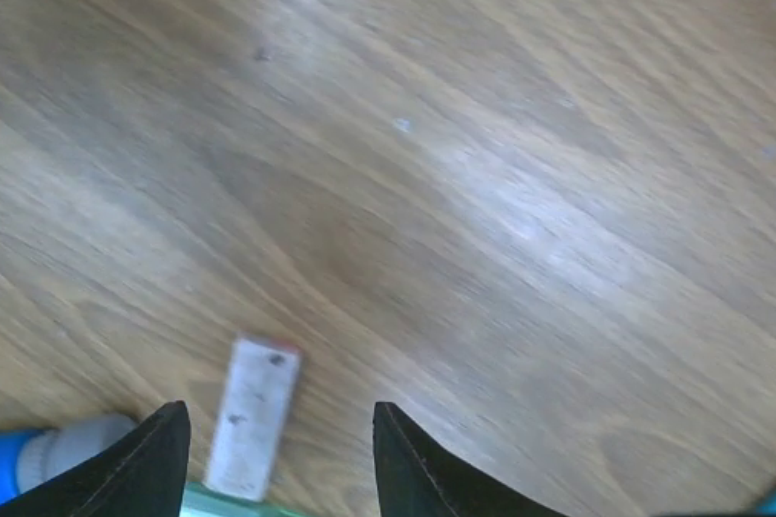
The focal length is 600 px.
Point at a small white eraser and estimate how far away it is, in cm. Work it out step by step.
Pixel: (263, 372)
Endpoints: (220, 411), (283, 425)
Size in the image = sqrt((283 - 220)^2 + (425 - 411)^2) = 65 px
Physical size: about 2.1 cm
Depth = focal length * physical size / size in the image = 600 * 2.1 / 65 = 19.4 cm
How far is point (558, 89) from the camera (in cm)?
17.0
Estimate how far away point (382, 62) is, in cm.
17.1
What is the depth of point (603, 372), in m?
0.193
